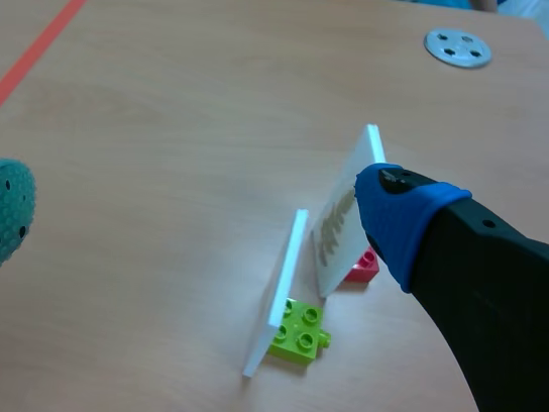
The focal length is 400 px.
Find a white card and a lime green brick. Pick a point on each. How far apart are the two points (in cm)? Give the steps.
White card: at (339, 234), depth ≈ 25.2 cm
Lime green brick: at (299, 338), depth ≈ 24.2 cm
Offset in the image plane ≈ 6.8 cm
Depth offset = 25.2 - 24.2 = 1.0 cm
Distance = √(offset in the image plane² + depth offset²) = √(6.8² + 1.0²) = 6.9 cm
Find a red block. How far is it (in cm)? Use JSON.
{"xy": [365, 268], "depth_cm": 27.3}
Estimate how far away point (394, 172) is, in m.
0.103
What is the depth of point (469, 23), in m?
0.513
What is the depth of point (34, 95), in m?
0.389
